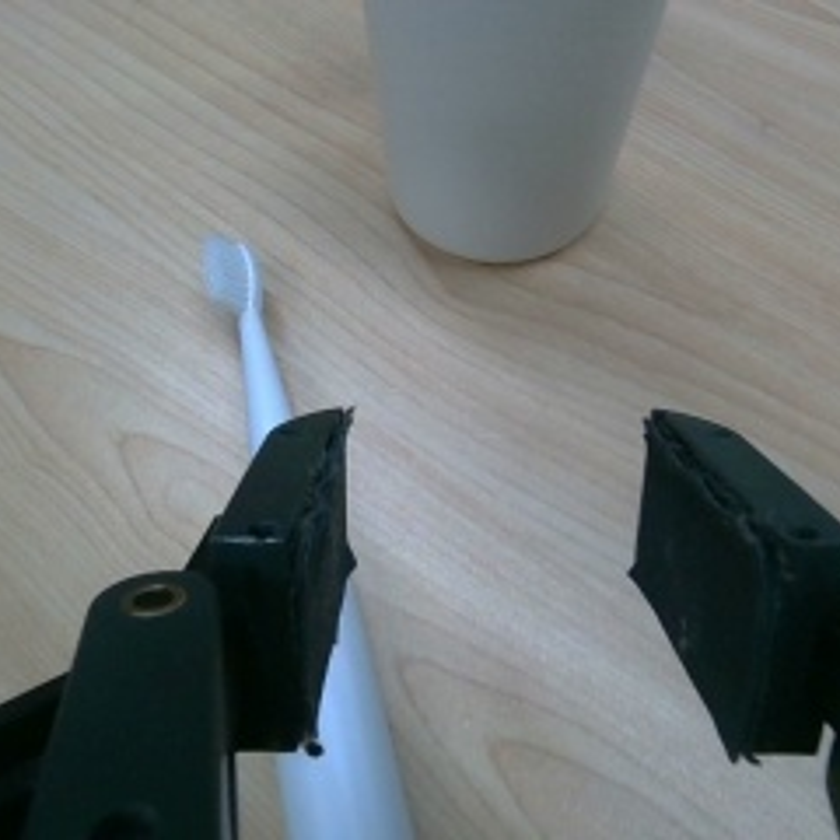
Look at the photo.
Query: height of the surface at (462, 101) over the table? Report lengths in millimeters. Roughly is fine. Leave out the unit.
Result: 61
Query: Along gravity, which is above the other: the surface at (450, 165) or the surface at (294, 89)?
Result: surface at (450, 165)
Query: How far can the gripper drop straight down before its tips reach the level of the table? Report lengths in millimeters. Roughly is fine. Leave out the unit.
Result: 85
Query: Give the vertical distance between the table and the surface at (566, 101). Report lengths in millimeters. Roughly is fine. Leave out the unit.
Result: 60
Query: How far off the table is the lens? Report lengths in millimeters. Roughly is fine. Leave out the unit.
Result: 189
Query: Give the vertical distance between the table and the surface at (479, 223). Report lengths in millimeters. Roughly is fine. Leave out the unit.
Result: 19
